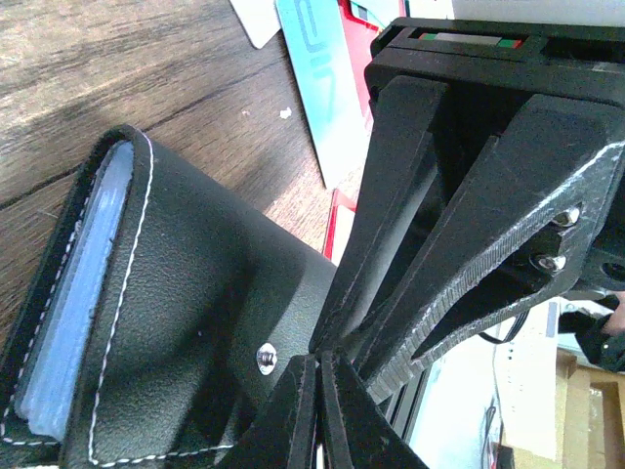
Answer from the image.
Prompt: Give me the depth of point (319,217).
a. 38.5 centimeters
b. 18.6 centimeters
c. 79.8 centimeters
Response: b

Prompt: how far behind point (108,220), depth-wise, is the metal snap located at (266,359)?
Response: 2.8 centimeters.

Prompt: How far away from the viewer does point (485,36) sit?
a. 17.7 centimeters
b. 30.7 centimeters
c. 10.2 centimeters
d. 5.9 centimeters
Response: c

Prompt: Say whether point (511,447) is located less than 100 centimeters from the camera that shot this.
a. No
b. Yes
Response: b

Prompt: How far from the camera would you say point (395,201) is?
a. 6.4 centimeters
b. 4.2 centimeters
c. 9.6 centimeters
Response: c

